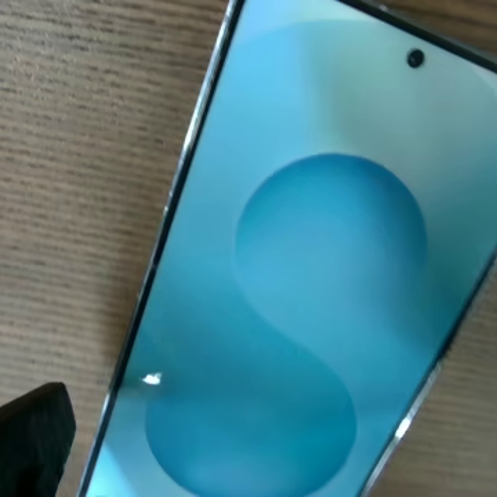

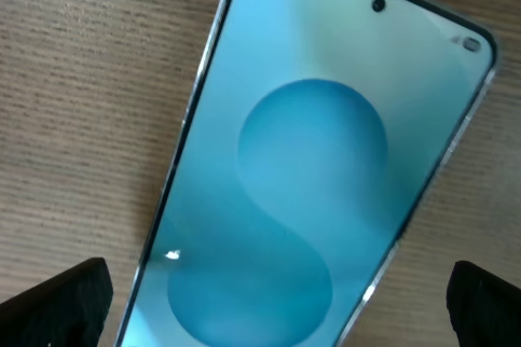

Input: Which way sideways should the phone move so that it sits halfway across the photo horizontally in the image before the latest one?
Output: left
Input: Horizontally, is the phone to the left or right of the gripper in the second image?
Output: right
